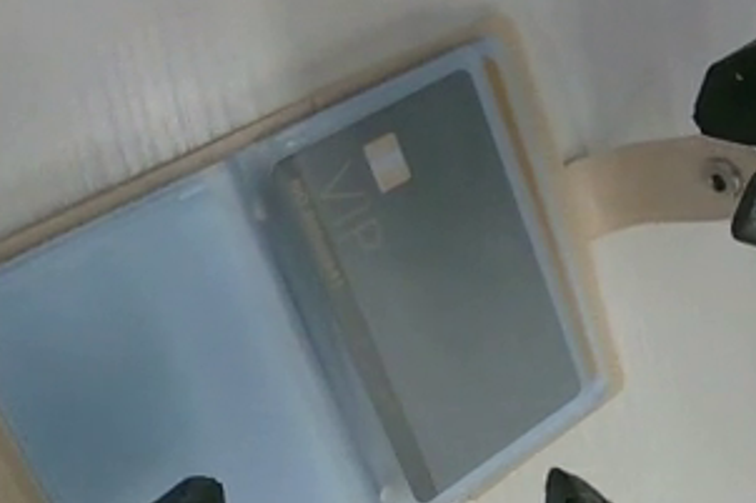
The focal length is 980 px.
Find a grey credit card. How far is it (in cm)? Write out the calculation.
Location: (409, 221)
Edge pixels: (367, 119), (510, 444)
Size in the image = sqrt((510 - 367)**2 + (444 - 119)**2) = 355 px
Physical size ~ 8.6 cm
Depth = focal length * physical size / size in the image = 980 * 8.6 / 355 = 23.7 cm
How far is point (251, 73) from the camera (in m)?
0.203
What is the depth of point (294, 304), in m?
0.208
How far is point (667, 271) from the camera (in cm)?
27.3
